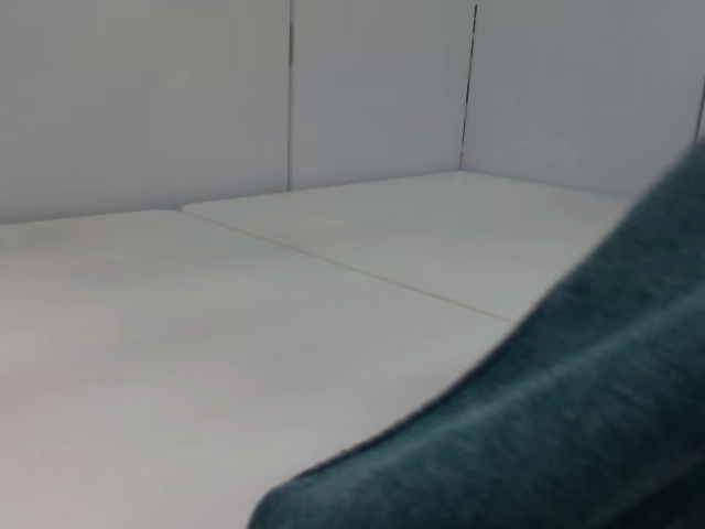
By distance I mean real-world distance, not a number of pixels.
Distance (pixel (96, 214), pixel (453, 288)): 42.1 centimeters
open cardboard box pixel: open cardboard box not visible
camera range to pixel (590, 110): 98.3 centimeters
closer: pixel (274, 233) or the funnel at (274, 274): can't see any funnel
